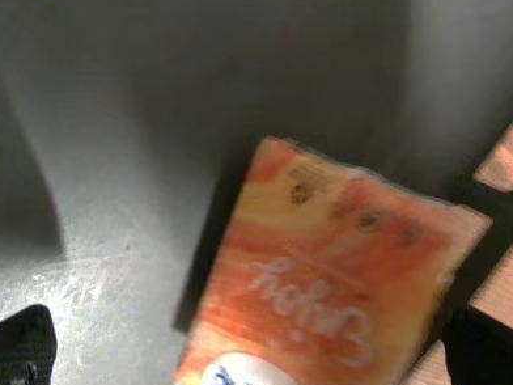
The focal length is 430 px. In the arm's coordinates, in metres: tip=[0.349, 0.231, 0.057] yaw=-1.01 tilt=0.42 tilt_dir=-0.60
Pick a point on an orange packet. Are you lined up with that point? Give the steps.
Orange packet: at (329, 291)
Where the gripper would land: (221, 297)
Offset right in the picture ≈ 0.020 m
Offset up in the picture ≈ 0.007 m
Picture right, in the arm's axes = (cos(yaw), sin(yaw)) = (cos(-1.01), sin(-1.01)) = (0.532, -0.847)
Picture up, in the arm's axes = (-sin(yaw), cos(yaw)) = (0.847, 0.532)
Move = offset right * picture right + offset up * picture up = 0.020 * (0.532, -0.847) + 0.007 * (0.847, 0.532) = (0.017, -0.013) m
Target = tip + move = (0.349, 0.231) + (0.017, -0.013) = (0.366, 0.218) m
Distance to move = sqrt(0.017^2 + (-0.013)^2) = 0.021 m
Lined up (within 0.02 m)? 0.021 >= 0.02, so no
